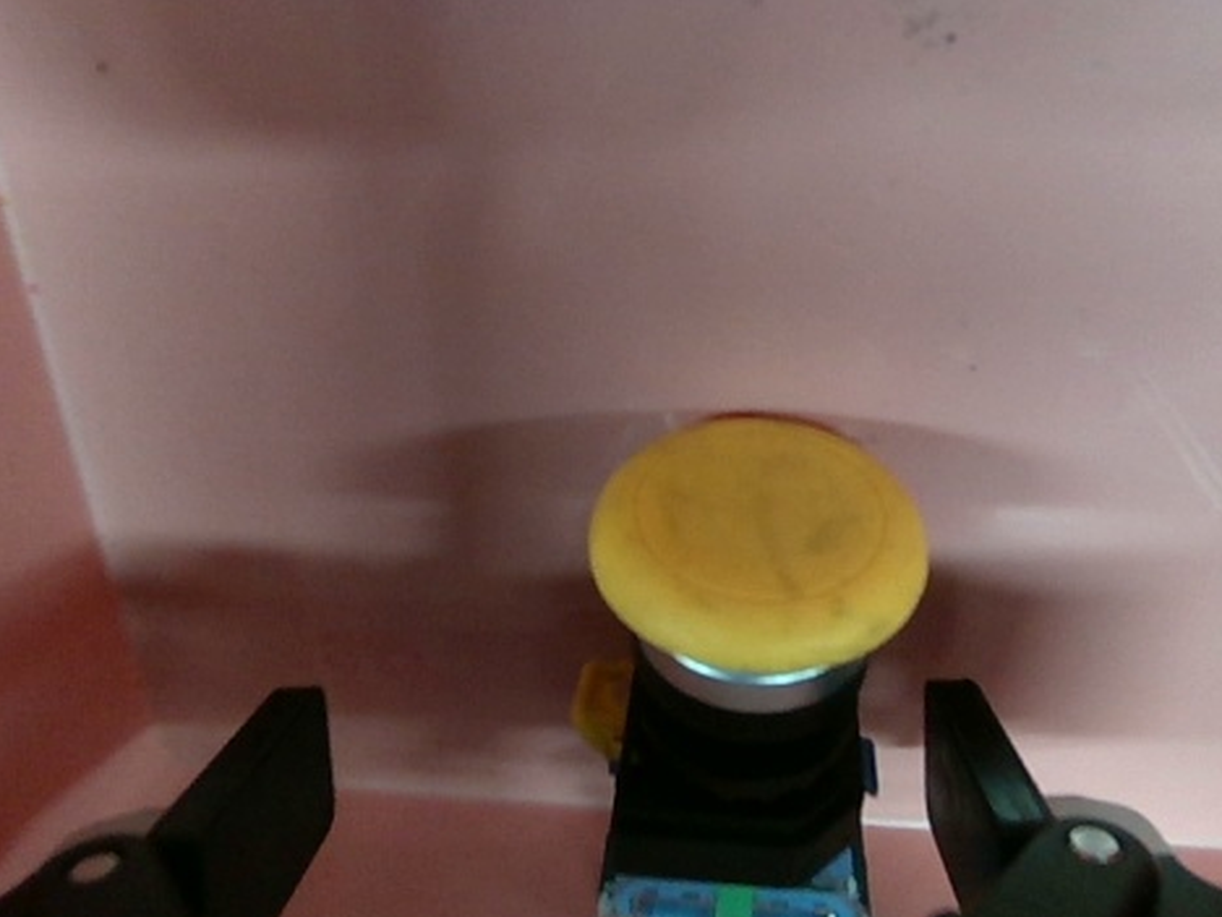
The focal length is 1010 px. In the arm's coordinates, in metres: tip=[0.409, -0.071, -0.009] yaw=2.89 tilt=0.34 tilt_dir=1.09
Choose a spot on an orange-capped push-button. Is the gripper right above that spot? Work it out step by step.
Orange-capped push-button: pixel (755, 604)
Going straight down, the gripper lands at: (628, 701)
Offset right in the image ≈ 0.020 m
Offset up in the image ≈ 0.052 m
Image right, in the arm's axes = (cos(yaw), sin(yaw)) = (cos(2.89), sin(2.89)) = (-0.969, 0.249)
Image up, in the arm's axes = (-sin(yaw), cos(yaw)) = (-0.249, -0.969)
Move = offset right × image right + offset up × image up = 0.020 × (-0.969, 0.249) + 0.052 × (-0.249, -0.969) = (-0.032, -0.045) m
Goal = tip + move = (0.409, -0.071) + (-0.032, -0.045) = (0.377, -0.116) m
Length of the move = √((-0.032)² + (-0.045)²) = 0.055 m
Lined up (within 0.02 m)? 0.055 ≥ 0.02, so no
